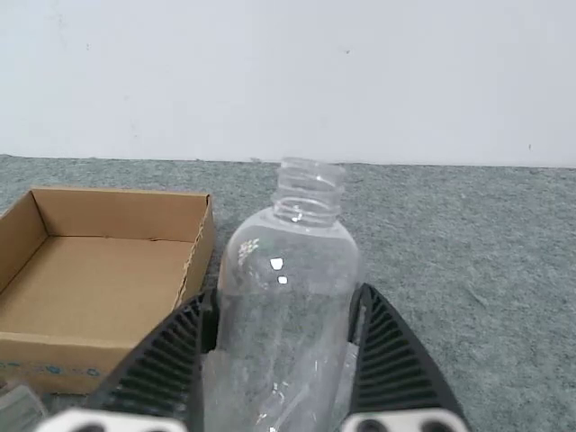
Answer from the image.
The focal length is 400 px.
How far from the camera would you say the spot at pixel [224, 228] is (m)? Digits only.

0.395

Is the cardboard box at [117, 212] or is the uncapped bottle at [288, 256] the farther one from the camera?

cardboard box

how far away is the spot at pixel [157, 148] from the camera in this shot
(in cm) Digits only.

49.3

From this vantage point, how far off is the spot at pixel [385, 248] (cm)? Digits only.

38.0

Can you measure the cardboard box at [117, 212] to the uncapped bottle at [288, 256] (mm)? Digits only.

280

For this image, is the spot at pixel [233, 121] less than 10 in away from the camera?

No

